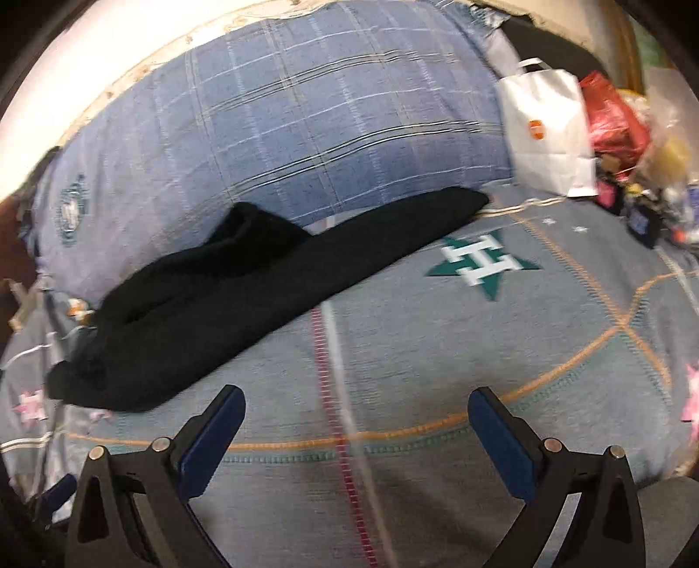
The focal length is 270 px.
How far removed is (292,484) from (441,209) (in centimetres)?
29.3

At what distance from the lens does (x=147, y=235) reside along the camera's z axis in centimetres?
39.7

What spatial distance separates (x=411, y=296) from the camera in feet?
0.65

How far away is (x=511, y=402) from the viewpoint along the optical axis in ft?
0.41

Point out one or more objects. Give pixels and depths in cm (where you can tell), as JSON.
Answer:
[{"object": "white paper bag", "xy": [546, 127], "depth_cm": 25.6}, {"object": "red bag", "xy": [612, 114]}]

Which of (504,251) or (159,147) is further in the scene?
(159,147)

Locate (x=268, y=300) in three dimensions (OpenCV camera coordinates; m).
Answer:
(-0.079, -0.005, 0.239)

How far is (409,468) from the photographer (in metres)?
0.12

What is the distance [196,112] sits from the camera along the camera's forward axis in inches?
12.89

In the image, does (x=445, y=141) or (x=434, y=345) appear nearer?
(x=434, y=345)

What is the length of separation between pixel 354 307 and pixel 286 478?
0.13 metres

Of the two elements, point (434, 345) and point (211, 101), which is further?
point (211, 101)

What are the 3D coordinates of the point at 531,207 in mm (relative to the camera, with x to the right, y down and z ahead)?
(218, -121, 261)

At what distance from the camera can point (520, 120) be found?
0.29 m

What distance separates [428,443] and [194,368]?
198 millimetres

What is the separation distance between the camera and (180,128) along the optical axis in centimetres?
33.4

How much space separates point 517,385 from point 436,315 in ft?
0.25

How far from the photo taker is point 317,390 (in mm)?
164
